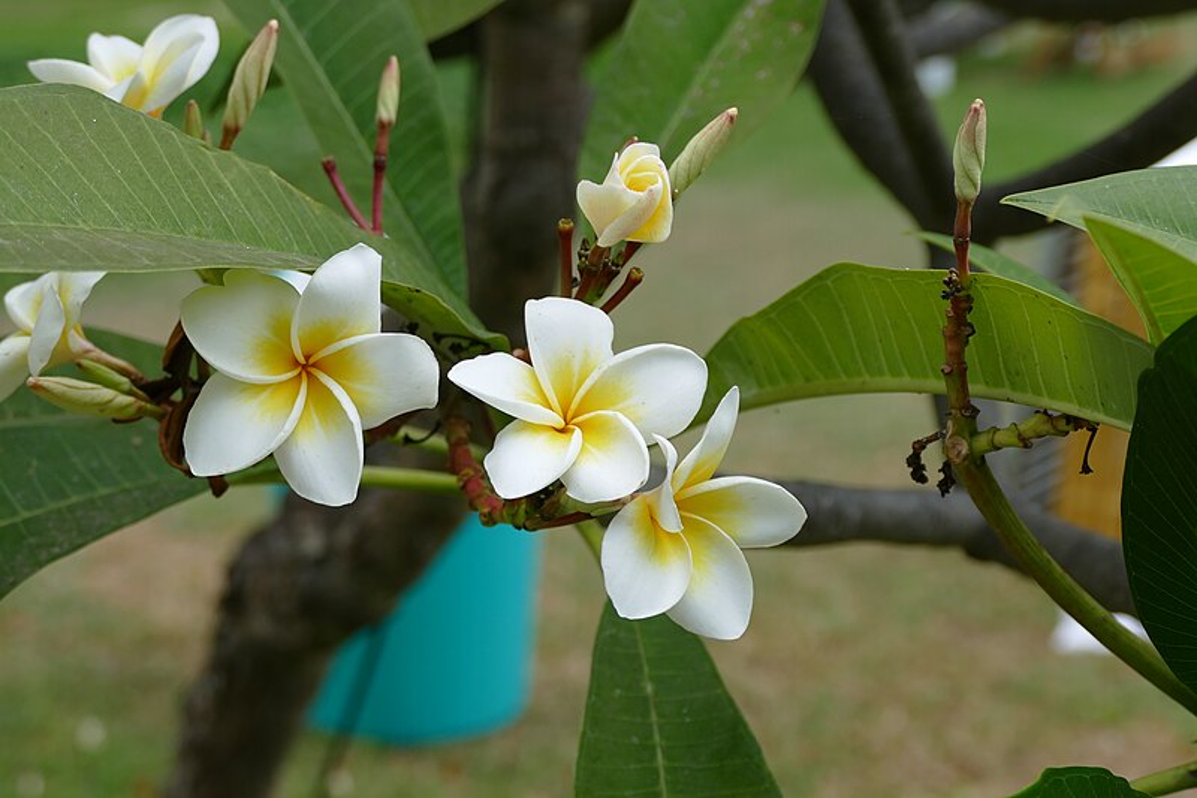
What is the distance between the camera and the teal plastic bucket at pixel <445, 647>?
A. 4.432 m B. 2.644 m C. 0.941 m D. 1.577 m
B
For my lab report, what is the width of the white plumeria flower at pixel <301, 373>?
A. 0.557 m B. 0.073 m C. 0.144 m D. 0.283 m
B
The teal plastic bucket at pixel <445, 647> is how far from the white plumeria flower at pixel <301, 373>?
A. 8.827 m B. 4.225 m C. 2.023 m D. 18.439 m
C
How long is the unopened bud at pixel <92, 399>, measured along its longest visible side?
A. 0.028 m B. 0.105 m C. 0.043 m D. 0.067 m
C
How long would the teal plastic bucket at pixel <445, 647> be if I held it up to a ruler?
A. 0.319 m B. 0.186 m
A
